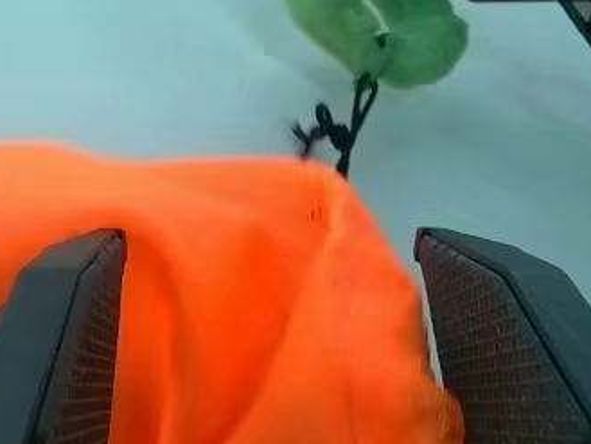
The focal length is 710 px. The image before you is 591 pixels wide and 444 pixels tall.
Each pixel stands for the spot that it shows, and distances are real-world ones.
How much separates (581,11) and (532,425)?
24.1 cm

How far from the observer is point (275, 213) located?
0.129 m

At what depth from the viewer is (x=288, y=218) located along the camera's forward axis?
0.128 m

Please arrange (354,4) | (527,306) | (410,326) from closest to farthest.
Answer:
(527,306) < (410,326) < (354,4)

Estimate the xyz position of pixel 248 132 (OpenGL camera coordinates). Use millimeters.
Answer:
(-15, 29, -231)

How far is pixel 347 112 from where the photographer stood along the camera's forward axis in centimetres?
25.8

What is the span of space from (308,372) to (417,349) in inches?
0.60

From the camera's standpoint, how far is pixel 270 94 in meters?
0.247

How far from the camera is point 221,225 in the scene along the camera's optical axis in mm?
119

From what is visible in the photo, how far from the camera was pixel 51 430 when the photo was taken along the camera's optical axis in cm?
6.3

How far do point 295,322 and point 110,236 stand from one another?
28 mm

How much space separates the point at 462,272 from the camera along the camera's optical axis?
3.64 inches

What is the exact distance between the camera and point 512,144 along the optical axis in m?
0.283

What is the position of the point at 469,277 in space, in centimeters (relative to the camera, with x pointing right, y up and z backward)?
(2.1, -0.7, -9.0)

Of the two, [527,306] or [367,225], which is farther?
[367,225]

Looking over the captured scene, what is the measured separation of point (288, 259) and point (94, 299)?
0.045 meters

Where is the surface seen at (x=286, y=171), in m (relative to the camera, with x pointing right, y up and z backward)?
(-0.002, 0.010, -0.143)

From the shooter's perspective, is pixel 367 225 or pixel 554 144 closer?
pixel 367 225

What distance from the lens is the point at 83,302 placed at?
75 millimetres

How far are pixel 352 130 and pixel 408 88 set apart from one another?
4.2 cm

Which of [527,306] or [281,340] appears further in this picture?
[281,340]

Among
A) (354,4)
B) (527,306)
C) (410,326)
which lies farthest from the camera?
(354,4)
